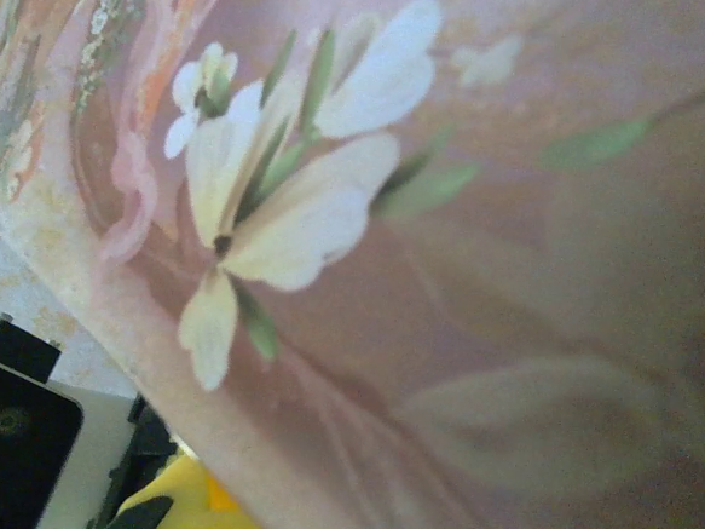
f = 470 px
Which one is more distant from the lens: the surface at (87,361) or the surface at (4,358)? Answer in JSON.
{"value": "surface at (87,361)"}
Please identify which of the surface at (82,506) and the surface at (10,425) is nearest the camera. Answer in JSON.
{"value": "surface at (10,425)"}
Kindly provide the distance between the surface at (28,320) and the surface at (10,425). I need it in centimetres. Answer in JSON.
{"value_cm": 52.9}
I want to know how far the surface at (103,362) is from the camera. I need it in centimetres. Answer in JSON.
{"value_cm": 62.4}
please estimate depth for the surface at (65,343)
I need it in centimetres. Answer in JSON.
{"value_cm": 59.6}
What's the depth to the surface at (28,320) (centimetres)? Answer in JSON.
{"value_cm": 56.9}
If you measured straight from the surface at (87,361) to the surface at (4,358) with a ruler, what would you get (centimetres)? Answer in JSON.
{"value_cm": 54.9}
